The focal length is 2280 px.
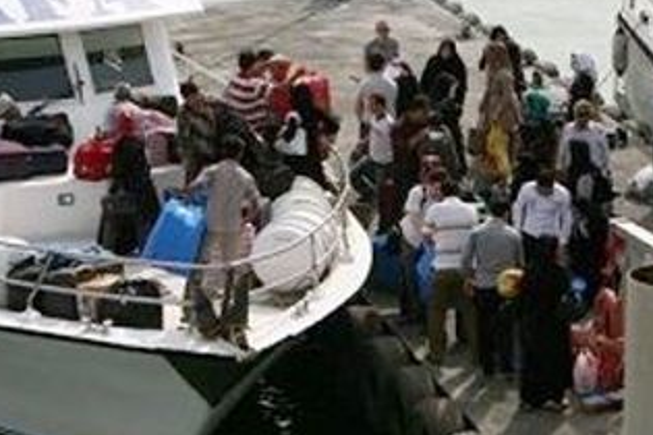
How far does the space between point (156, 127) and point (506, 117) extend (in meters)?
2.67

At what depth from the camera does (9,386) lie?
15.3 meters

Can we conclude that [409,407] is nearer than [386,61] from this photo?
Yes

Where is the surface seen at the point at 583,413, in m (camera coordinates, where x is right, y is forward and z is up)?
(1.57, 13.89, -1.20)

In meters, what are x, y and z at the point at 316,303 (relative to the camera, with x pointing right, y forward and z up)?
(-0.07, 14.79, -0.56)

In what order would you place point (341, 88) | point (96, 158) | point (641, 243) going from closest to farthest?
point (641, 243) → point (96, 158) → point (341, 88)

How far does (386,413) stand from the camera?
50.9ft

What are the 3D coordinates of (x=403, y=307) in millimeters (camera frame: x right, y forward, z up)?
(534, 15847, -628)

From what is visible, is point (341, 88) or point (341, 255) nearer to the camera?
point (341, 255)

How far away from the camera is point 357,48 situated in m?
24.3

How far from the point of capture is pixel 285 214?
1556cm

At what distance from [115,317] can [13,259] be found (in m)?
0.95

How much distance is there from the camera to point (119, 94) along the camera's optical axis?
54.7ft

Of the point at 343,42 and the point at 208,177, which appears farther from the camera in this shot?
the point at 343,42

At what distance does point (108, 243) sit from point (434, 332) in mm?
2471

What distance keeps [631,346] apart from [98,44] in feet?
22.5

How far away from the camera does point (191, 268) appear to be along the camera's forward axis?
1397 centimetres

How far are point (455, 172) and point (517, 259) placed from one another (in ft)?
6.98

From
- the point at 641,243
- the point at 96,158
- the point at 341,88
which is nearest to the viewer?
the point at 641,243

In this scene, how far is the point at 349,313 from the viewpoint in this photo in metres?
16.2

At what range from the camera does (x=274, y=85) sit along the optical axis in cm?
1732

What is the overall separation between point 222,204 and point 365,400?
2128mm

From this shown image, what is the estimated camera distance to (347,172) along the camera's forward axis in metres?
16.8
